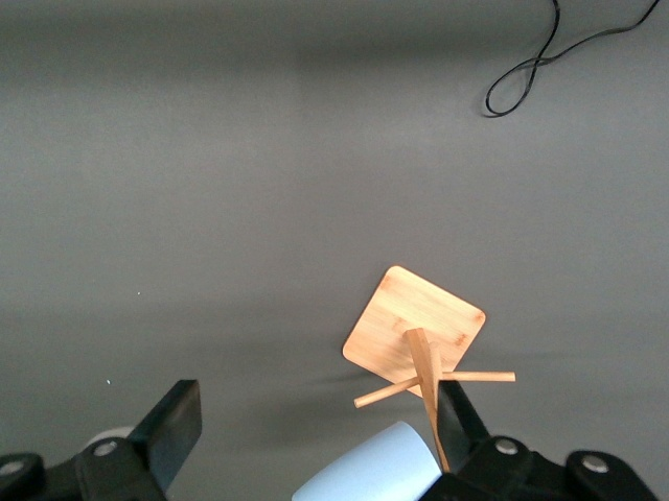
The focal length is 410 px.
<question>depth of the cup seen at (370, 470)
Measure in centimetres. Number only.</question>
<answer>30.4</answer>
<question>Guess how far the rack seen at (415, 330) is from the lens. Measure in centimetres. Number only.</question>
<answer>58.9</answer>
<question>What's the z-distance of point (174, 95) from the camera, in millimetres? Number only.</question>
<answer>565</answer>
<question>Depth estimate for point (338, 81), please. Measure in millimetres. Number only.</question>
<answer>552</answer>
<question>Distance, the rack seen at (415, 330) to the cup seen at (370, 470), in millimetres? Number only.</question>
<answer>303</answer>
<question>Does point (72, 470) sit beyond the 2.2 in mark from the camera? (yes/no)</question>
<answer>yes</answer>
